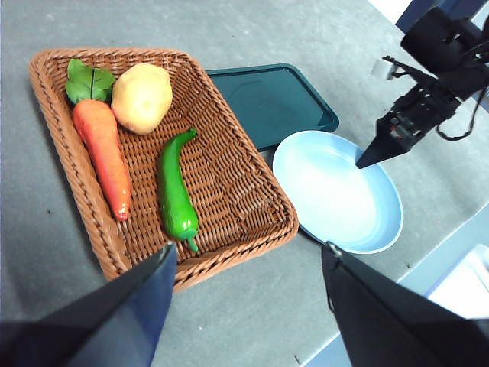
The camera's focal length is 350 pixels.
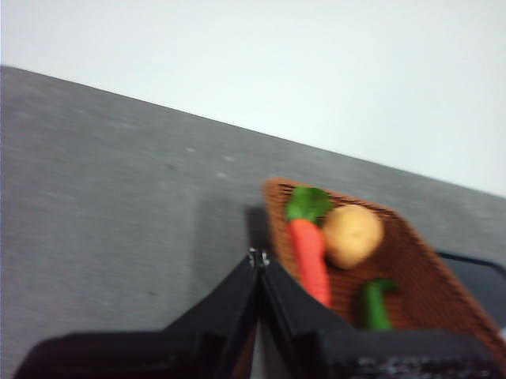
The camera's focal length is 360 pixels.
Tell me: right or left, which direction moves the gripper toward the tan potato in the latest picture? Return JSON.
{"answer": "right"}
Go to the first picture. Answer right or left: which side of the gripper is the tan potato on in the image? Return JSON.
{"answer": "left"}
